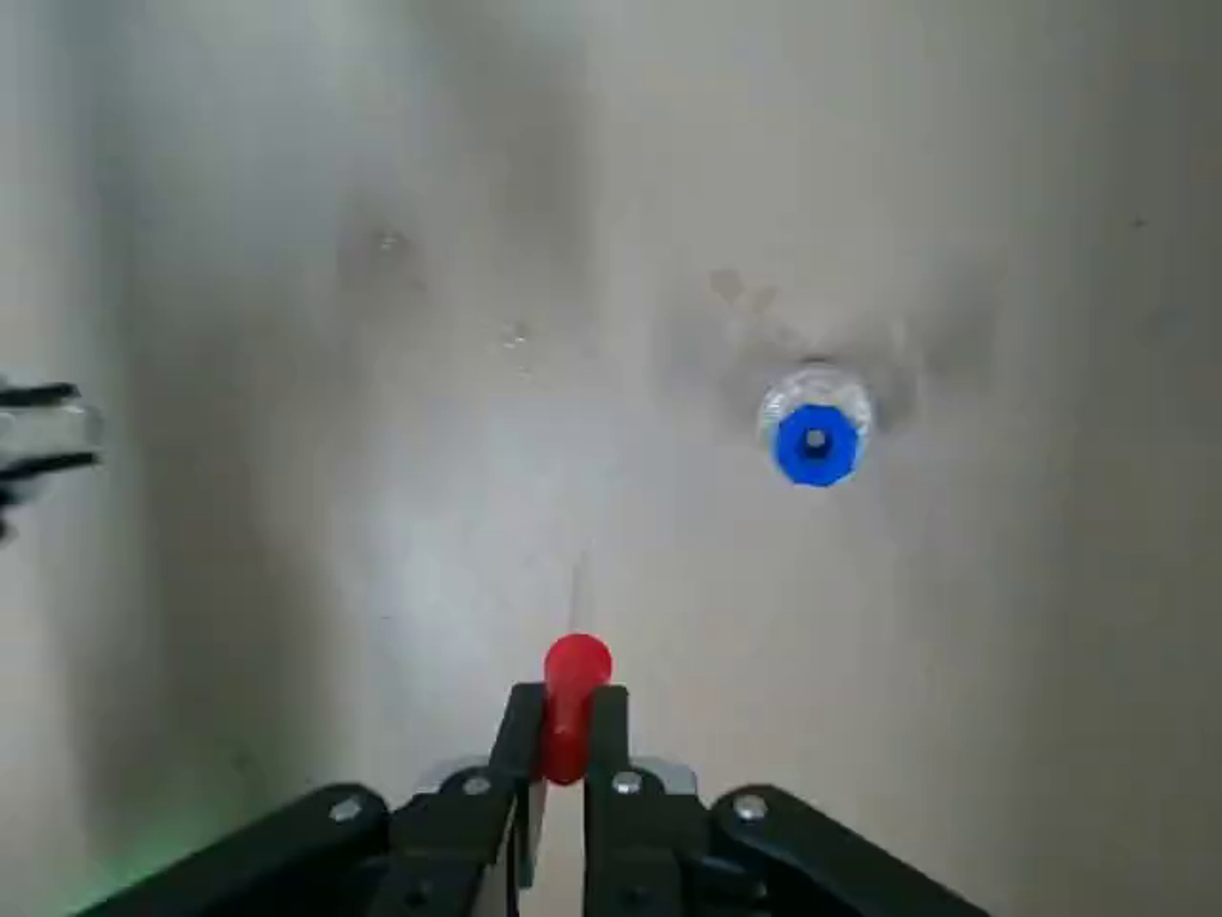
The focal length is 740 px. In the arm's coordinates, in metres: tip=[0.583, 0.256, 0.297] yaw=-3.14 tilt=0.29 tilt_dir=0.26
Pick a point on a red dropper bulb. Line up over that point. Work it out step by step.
Red dropper bulb: at (571, 682)
Spot straight below the gripper: (739, 463)
Gap right in the image ≈ 0.001 m
Gap up in the image ≈ 0.010 m (measured in the arm's xy plane; from this camera angle, the point appears below the landing spot)
Image right, in the arm's axes = (cos(yaw), sin(yaw)) = (cos(-3.14), sin(-3.14)) = (-1.000, -0.002)
Image up, in the arm's axes = (-sin(yaw), cos(yaw)) = (0.002, -1.000)
Move = gap right · image right + gap up · image up = 0.001 · (-1.000, -0.002) + 0.010 · (0.002, -1.000) = (-0.001, -0.010) m
New position = tip + move = (0.583, 0.256) + (-0.001, -0.010) = (0.582, 0.246) m
Length of the move = √((-0.001)² + (-0.010)²) = 0.010 m
Lined up to begin with (within 0.02 m)? 0.010 < 0.02, so yes
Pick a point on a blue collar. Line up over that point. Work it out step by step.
Blue collar: at (816, 438)
Spot straight below the gripper: (739, 463)
Gap right in the image ≈ 0.043 m
Gap up in the image ≈ 0.031 m
Image right, in the arm's axes = (cos(yaw), sin(yaw)) = (cos(-3.14), sin(-3.14)) = (-1.000, -0.002)
Image up, in the arm's axes = (-sin(yaw), cos(yaw)) = (0.002, -1.000)
Move = gap right · image right + gap up · image up = 0.043 · (-1.000, -0.002) + 0.031 · (0.002, -1.000) = (-0.043, -0.031) m
New position = tip + move = (0.583, 0.256) + (-0.043, -0.031) = (0.540, 0.225) m
Length of the move = √((-0.043)² + (-0.031)²) = 0.053 m
Lined up to begin with (within 0.02 m)? 0.053 ≥ 0.02, so no
